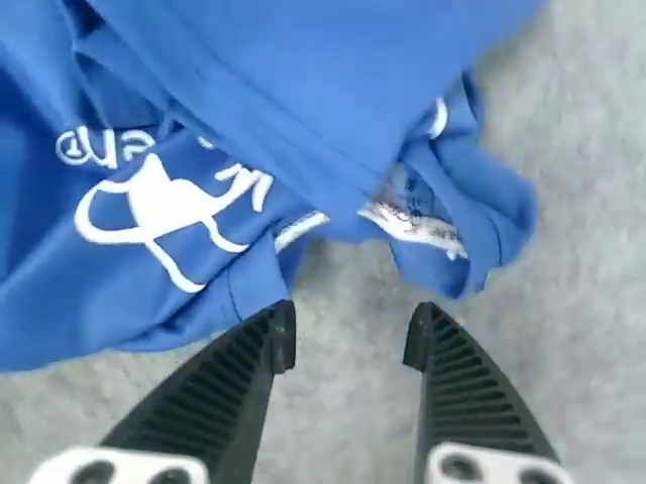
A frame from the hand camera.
<question>How far apart, point to point, are point (73, 263) and point (218, 444)? Answer in centimeters. Reply in plain English.</question>
<answer>From point (73, 263) to point (218, 444) it is 9.9 cm.</answer>
<question>How far apart, point to point, are point (59, 252) and point (136, 300)? Answer in centimeters. Reply in plain English.</question>
<answer>From point (59, 252) to point (136, 300) it is 3.2 cm.</answer>
<question>How far apart, point to point, are point (144, 255) and point (236, 345)? Answer in centimeters. Reply in plain English.</question>
<answer>From point (144, 255) to point (236, 345) it is 7.3 cm.</answer>
<question>Give me the range from the camera to point (449, 363). Answer in centimeters. Reply in plain English.</question>
<answer>Measured from the camera, point (449, 363) is 10.5 cm away.</answer>
<question>How far away from the viewer does point (236, 345) sit? Answer in centimeters. Reply in plain English.</question>
<answer>Measured from the camera, point (236, 345) is 11.2 cm away.</answer>
